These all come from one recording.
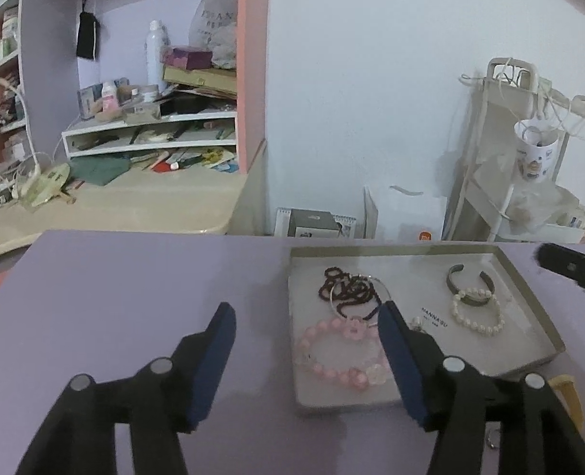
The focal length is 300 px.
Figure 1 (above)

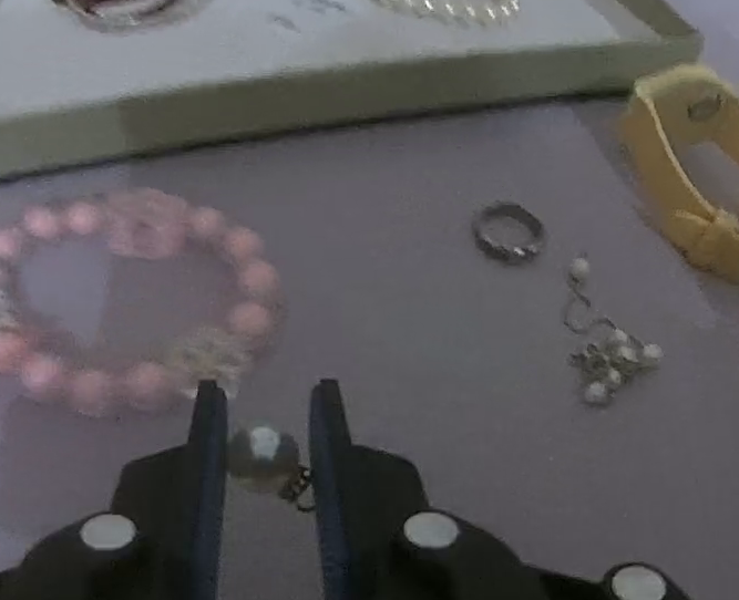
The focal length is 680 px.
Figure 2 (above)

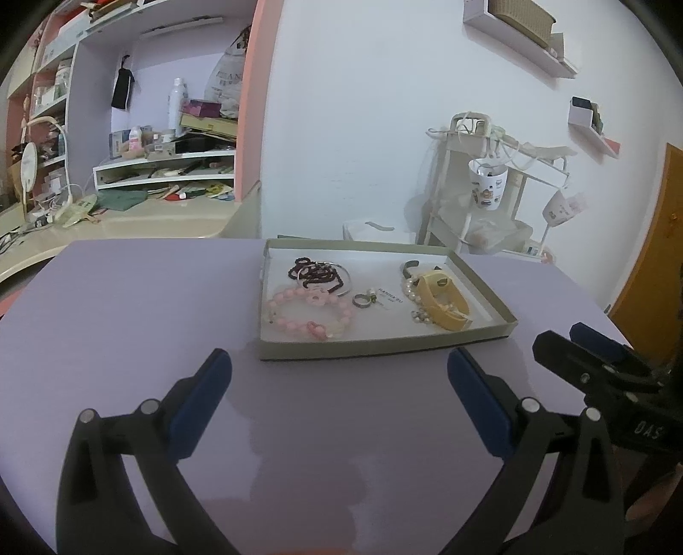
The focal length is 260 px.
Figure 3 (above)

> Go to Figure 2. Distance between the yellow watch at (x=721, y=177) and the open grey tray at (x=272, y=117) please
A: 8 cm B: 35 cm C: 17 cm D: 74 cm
C
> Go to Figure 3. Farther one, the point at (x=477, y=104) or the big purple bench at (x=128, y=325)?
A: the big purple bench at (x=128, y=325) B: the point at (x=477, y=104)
B
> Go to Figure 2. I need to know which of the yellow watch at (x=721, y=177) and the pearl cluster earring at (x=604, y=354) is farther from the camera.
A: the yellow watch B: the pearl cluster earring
A
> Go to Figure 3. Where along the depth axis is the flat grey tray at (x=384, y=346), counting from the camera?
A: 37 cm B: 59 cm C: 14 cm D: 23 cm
D
